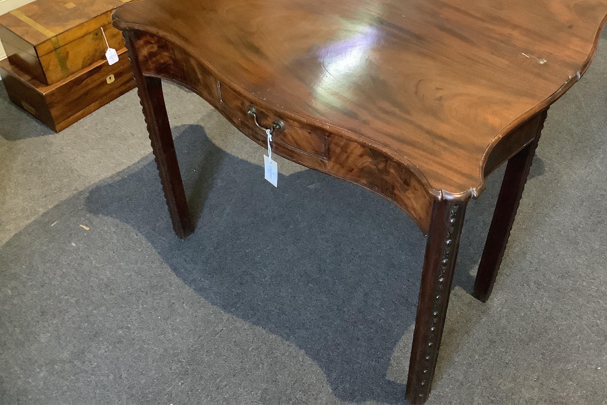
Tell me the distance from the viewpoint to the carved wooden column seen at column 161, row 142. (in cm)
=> The camera sees the carved wooden column seen at column 161, row 142 at a depth of 242 cm.
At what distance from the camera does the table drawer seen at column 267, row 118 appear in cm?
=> The distance from the camera to the table drawer seen at column 267, row 118 is 201 cm.
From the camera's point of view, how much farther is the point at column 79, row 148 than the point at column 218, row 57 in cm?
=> Relative to the camera, the point at column 79, row 148 is deeper than the point at column 218, row 57 by 92 cm.
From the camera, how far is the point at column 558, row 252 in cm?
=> Judging by eye, the point at column 558, row 252 is 268 cm from the camera.
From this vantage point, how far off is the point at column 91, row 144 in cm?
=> The picture puts the point at column 91, row 144 at a depth of 298 cm.
